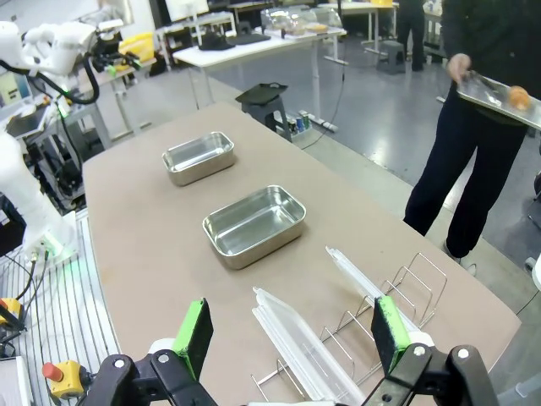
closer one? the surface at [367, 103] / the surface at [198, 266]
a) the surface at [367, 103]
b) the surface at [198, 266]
b)
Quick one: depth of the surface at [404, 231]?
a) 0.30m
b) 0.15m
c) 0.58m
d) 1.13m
c)
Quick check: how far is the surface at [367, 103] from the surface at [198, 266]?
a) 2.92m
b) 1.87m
a)
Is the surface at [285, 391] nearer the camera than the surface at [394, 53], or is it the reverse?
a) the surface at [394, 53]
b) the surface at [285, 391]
b)
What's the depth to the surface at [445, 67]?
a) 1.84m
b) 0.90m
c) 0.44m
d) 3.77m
d)
